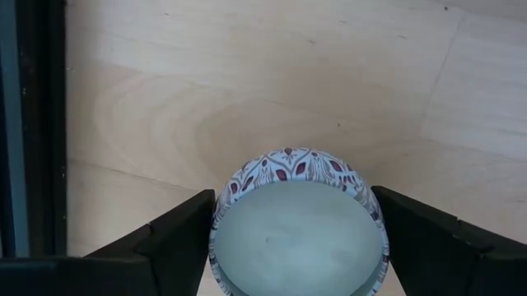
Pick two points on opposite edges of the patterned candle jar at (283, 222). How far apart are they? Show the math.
True size ≈ 5.4 cm
Edges: (213, 222), (382, 222)
Size in pixels = 382 - 213 = 169 px
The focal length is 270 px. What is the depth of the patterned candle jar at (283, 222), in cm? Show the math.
Distance from the camera = focal length · true size / size in pixels = 270 · 5.4 / 169 = 8.6 cm
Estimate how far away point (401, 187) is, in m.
0.11
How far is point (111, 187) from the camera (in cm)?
13.3
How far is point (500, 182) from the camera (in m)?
0.11
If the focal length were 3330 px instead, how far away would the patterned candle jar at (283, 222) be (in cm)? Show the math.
Distance from the camera = focal length · true size / size in pixels = 3330 · 5.4 / 169 = 106.4 cm
